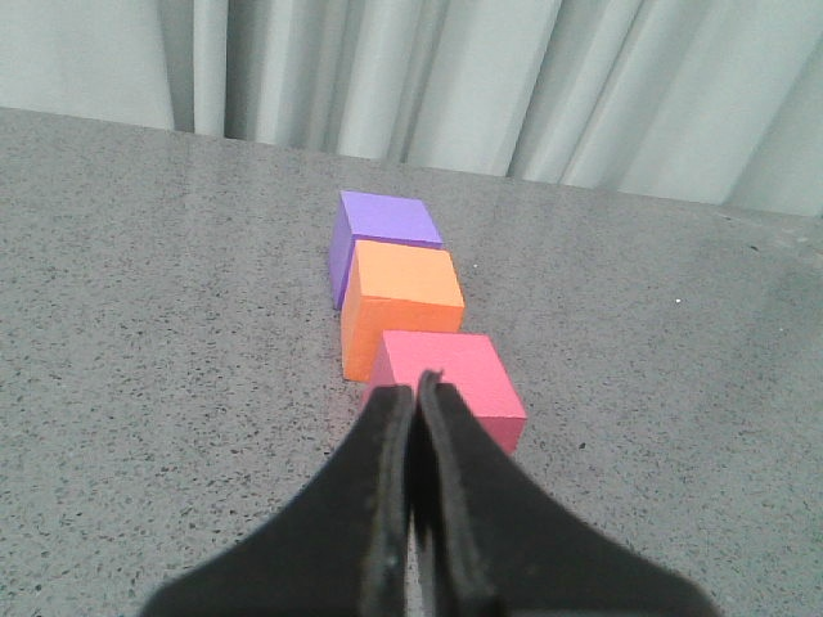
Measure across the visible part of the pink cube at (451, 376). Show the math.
True size ≈ 7.3 cm
Endpoints: (378, 348), (521, 403)
Apparent size = √((521 - 378)² + (403 - 348)²) = 153 px
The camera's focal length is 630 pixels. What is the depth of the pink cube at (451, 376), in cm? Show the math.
Distance from the camera = focal length × true size / apparent size = 630 × 7.3 / 153 = 30.1 cm
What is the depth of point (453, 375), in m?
0.300
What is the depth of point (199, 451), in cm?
30.0
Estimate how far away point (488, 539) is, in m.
0.069
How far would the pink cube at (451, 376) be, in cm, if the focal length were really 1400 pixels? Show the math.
Distance from the camera = focal length × true size / apparent size = 1400 × 7.3 / 153 = 66.8 cm
